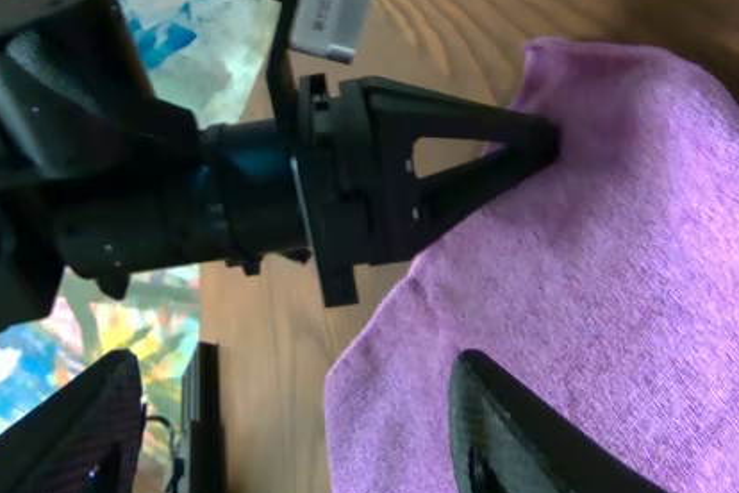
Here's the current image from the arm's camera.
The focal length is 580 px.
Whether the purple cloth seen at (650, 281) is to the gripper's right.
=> yes
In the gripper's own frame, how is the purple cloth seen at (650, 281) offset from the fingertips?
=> right by 4.4 inches, down by 1.2 inches and forward by 3.1 inches
